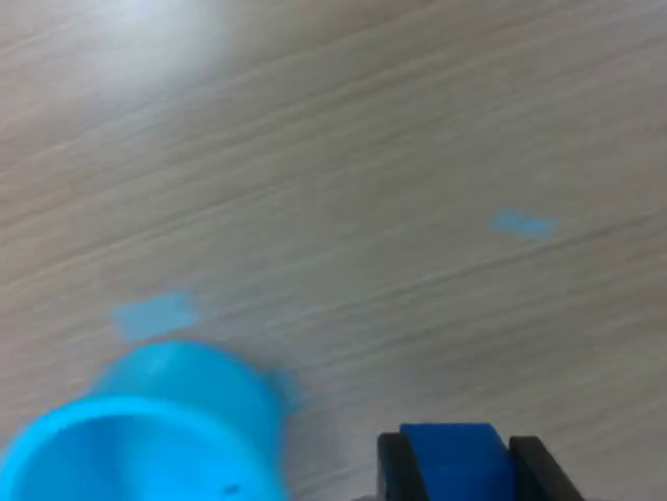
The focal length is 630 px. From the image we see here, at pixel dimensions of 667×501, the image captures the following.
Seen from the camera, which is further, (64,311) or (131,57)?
(64,311)

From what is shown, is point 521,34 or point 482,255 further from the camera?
point 482,255

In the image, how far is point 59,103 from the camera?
9.86 inches

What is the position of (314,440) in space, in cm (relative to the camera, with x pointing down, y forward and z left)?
(8.4, 28.6, 0.8)

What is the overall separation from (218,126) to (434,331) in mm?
123

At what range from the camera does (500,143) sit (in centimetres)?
25.3

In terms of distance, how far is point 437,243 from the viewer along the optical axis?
0.263 meters

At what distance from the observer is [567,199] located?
0.258 meters

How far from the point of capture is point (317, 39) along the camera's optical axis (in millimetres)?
244

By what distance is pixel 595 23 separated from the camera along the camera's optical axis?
0.793 feet

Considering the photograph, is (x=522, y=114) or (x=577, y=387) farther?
(x=577, y=387)

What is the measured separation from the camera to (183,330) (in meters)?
0.274

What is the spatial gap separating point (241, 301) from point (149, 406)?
0.075m

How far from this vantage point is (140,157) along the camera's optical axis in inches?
10.05

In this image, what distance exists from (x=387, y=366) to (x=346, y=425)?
0.033 metres

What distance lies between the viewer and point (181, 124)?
25.2 centimetres

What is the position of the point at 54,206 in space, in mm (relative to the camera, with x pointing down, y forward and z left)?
(-19, 261, 113)

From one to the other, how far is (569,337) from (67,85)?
8.98 inches

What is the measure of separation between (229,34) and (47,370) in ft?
0.530

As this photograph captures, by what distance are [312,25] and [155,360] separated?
0.467 ft

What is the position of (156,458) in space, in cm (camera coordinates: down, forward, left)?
(9.1, 28.3, 7.7)
